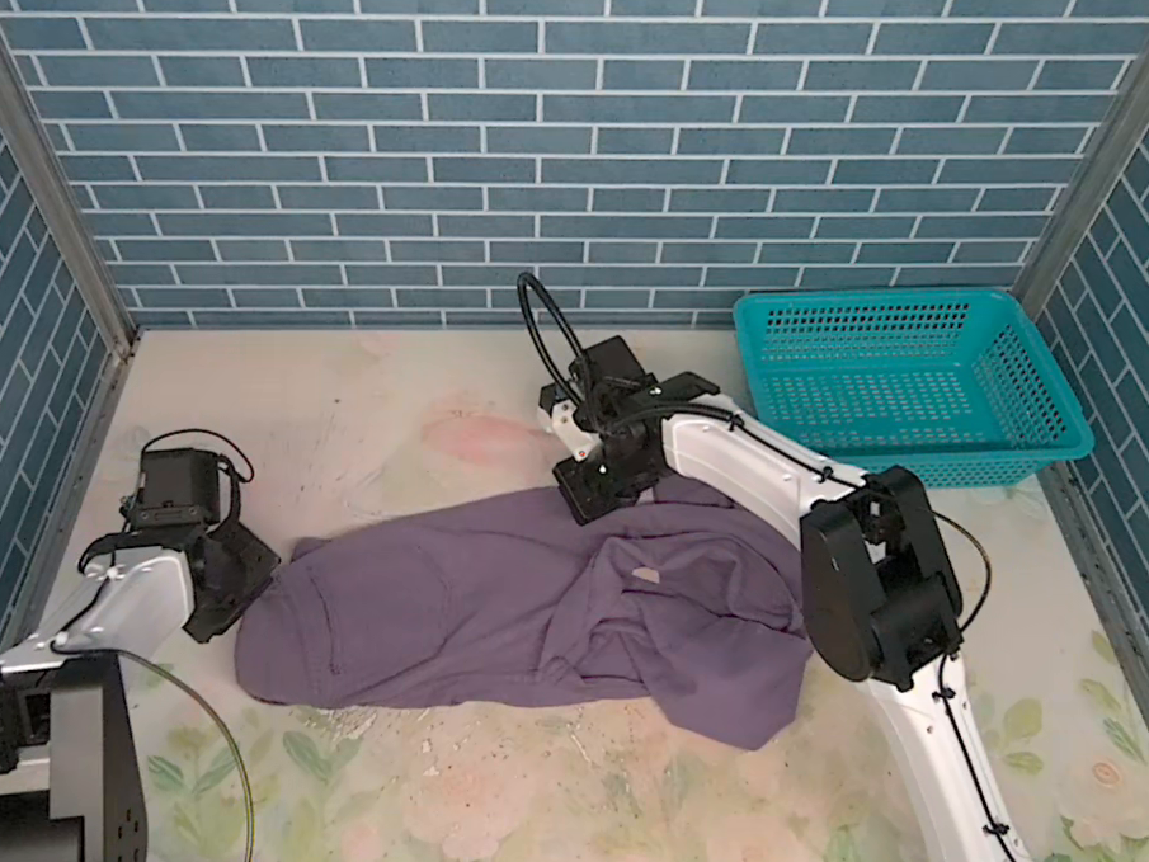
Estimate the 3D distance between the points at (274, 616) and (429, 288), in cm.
50.7
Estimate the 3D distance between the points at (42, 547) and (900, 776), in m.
0.931
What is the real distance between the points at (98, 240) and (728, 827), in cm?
97.7
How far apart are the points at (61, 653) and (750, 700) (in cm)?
61.0
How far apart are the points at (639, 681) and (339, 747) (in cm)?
29.4
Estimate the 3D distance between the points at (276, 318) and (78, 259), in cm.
24.9
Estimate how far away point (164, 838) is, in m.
0.834
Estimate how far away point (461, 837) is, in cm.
83.5
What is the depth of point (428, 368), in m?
1.200
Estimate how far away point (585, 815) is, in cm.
84.7
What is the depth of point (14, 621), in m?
1.020
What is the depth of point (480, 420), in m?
1.147
